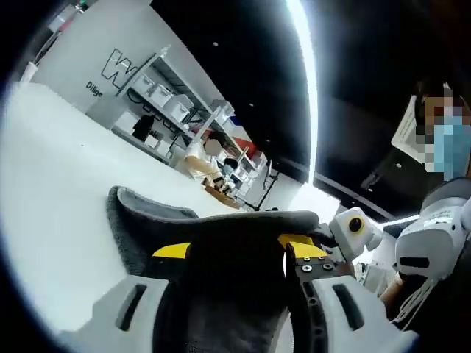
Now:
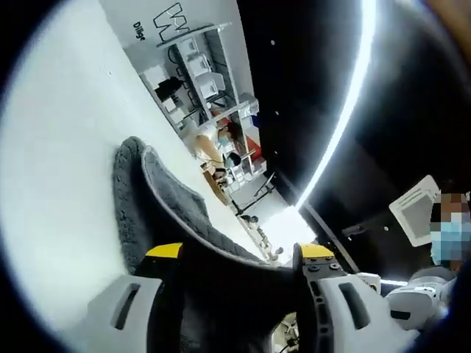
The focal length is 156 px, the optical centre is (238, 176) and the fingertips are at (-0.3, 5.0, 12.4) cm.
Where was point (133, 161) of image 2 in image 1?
[117, 201]
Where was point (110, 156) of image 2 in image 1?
[103, 205]
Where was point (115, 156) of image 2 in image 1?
[106, 204]
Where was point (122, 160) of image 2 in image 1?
[110, 205]
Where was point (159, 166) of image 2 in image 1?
[139, 199]
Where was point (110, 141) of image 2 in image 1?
[100, 195]
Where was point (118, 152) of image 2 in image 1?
[107, 200]
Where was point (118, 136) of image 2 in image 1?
[105, 189]
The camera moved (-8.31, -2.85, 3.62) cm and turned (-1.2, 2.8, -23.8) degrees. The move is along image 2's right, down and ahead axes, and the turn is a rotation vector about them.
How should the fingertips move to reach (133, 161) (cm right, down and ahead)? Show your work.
In image 1: (117, 201)
Lens distortion: too large to triangulate
Depth ~ 13.6 cm
Right of the camera ~ -10.9 cm
Down from the camera ~ -1.6 cm
From the fingertips = (right, down, depth) - fingertips = (-10.9, -1.6, 13.6) - (-0.3, 5.0, 12.4) = (-10.6, -6.6, 1.2) cm
If I closed now, would that point be between the fingertips? no
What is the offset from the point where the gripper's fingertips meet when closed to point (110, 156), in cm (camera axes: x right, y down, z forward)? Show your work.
In image 1: (103, 205)
Lens distortion: too large to triangulate
Depth ~ 13.3 cm
Right of the camera ~ -14.6 cm
Down from the camera ~ -2.3 cm
From the fingertips = (right, down, depth) - fingertips = (-14.6, -2.3, 13.3) - (-0.3, 5.0, 12.4) = (-14.3, -7.3, 0.9) cm
If I closed now, would that point be between the fingertips? no
